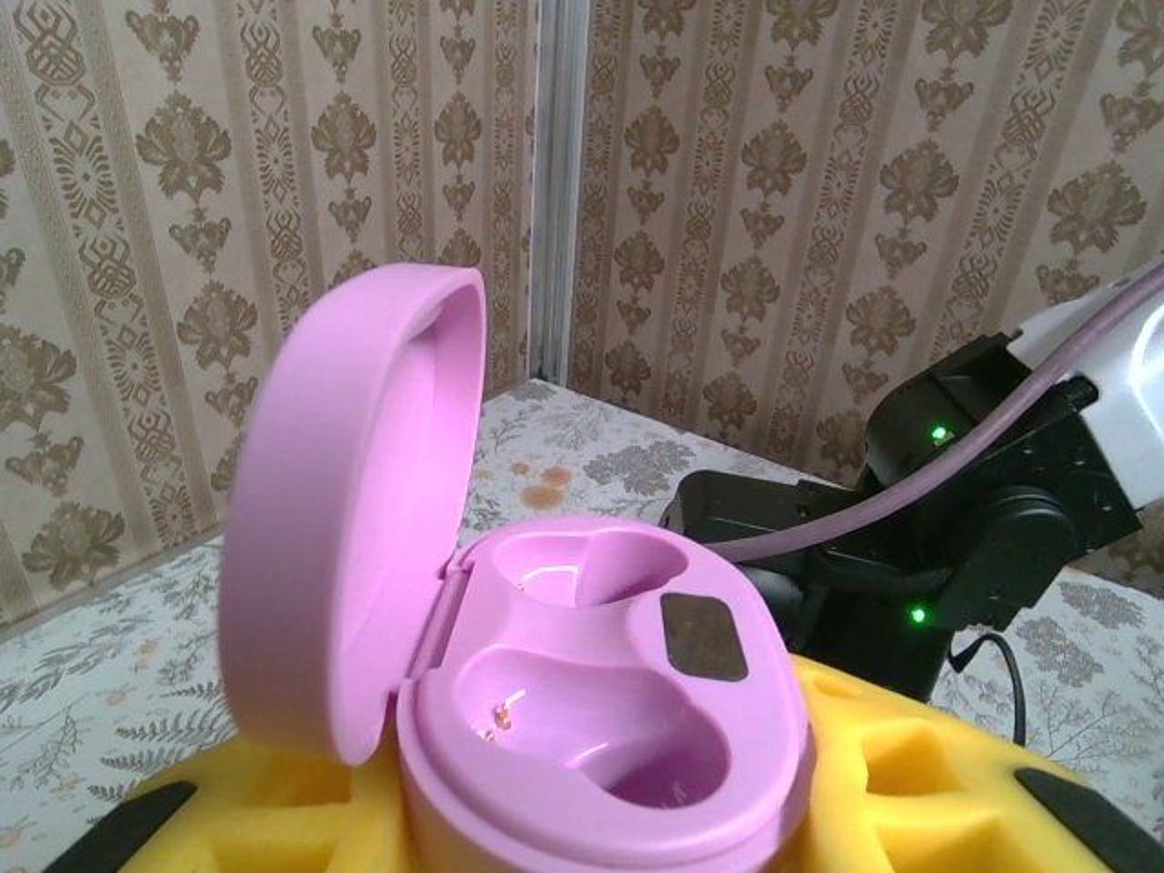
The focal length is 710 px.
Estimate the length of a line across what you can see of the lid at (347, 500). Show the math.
Physical size ≈ 4.2 cm
Edges: (298, 748), (395, 265)
Size in the image = √((395 − 298)² + (748 − 265)²) = 493 px
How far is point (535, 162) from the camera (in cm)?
83.3
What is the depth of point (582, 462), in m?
0.734
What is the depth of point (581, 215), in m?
0.862
